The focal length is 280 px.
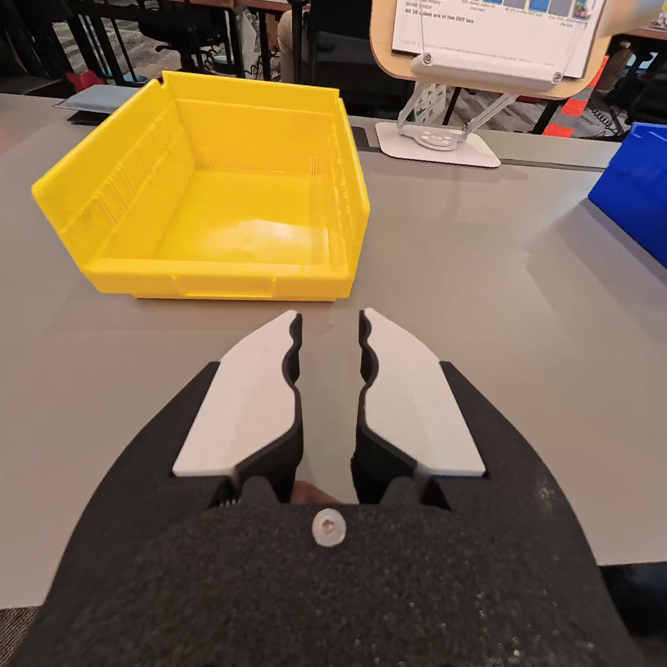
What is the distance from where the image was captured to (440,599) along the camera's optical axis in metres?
0.041

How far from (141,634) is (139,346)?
0.233m

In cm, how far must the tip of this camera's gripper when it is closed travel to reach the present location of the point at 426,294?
18.7

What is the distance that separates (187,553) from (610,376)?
0.348 m

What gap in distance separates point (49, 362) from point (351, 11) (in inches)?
70.57

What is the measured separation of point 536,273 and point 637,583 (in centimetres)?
28.6

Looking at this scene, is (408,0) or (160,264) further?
(408,0)

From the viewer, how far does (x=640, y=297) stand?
329mm

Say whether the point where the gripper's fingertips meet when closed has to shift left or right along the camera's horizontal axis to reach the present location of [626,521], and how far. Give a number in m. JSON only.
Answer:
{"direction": "right", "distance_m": 0.196}

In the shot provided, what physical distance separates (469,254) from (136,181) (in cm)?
37.0

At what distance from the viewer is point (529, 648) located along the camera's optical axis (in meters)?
0.037

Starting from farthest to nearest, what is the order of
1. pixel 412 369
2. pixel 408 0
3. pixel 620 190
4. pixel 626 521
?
pixel 620 190 > pixel 408 0 > pixel 626 521 > pixel 412 369

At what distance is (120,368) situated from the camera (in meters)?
0.216

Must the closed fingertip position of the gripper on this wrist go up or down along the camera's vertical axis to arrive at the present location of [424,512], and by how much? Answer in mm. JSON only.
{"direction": "down", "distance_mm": 42}

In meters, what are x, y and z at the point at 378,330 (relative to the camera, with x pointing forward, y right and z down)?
(0.110, 0.018, -0.001)

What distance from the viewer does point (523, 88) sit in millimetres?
407

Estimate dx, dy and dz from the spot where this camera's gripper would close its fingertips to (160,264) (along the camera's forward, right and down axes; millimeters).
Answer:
(73, -132, -44)

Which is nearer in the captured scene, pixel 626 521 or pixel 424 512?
pixel 424 512

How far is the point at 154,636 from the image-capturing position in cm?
3.8

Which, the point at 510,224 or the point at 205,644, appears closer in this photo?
the point at 205,644

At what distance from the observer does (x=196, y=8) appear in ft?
5.813

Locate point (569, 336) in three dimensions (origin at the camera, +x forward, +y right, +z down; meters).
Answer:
(0.281, 0.237, 0.003)

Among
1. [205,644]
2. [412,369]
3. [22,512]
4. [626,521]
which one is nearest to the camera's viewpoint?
[205,644]

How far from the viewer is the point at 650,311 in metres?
0.316

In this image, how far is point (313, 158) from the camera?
408mm

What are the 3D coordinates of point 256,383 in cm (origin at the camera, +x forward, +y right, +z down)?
(8.5, -2.3, 1.5)

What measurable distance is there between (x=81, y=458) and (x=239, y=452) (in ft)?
0.609
